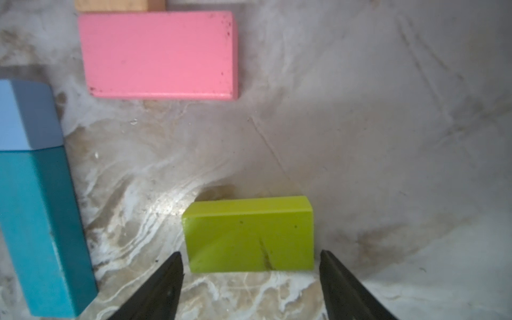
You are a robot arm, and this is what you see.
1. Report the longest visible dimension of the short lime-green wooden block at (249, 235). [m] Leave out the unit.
0.060
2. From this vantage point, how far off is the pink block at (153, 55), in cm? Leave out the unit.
7.2
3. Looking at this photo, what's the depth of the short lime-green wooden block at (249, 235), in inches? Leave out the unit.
3.2
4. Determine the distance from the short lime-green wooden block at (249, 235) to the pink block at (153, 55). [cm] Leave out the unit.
8.1
